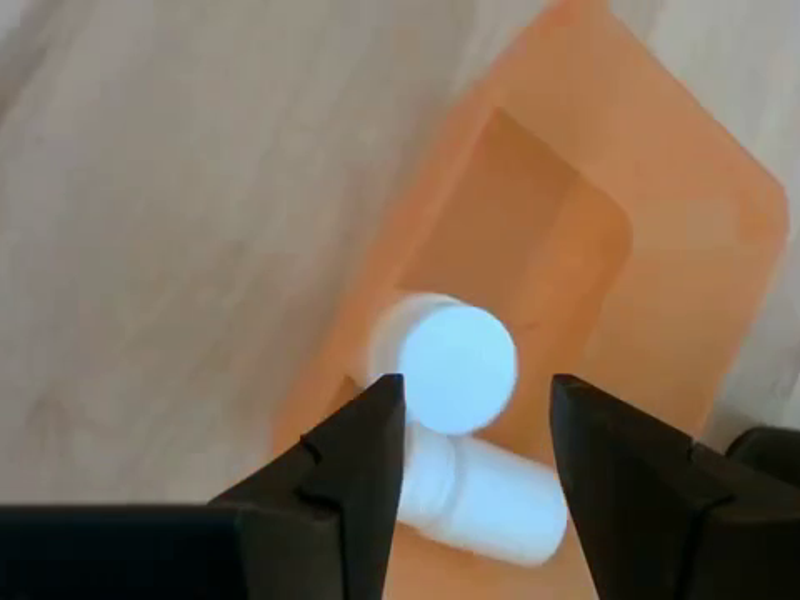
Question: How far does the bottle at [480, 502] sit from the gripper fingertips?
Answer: It measures 9.2 cm.

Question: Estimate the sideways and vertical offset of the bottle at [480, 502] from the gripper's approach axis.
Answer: You'd move 1.0 cm to the right and 7.4 cm down.

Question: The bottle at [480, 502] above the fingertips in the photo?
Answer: No.

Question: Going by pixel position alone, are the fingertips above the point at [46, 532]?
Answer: Yes.

